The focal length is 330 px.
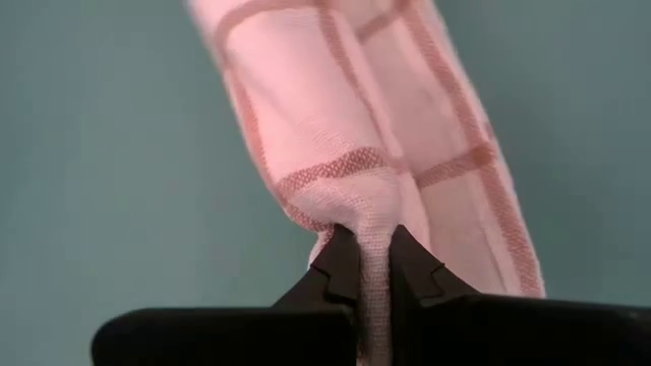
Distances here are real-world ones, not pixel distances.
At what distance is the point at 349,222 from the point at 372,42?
107 millimetres

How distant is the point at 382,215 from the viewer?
0.092m

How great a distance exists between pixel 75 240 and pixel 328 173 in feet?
0.844

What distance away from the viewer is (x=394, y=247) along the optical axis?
0.286 ft

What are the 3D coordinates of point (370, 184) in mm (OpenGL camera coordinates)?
(12, 0, -96)

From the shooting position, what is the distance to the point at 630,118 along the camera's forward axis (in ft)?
0.451

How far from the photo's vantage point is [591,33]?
0.143 meters

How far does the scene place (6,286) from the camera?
0.284 m

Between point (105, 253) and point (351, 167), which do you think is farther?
point (105, 253)

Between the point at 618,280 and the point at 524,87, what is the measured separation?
0.310ft

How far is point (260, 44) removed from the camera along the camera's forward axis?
121 mm

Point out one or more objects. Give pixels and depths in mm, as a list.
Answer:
- towel (355, 121): 109 mm

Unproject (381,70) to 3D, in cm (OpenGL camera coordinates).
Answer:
(2.6, 5.6, -16.0)

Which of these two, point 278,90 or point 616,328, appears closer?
point 616,328

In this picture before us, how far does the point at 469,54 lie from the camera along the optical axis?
0.162 m

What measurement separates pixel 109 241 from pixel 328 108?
224 mm

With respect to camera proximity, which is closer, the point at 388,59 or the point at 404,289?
the point at 404,289

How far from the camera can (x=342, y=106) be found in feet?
0.365
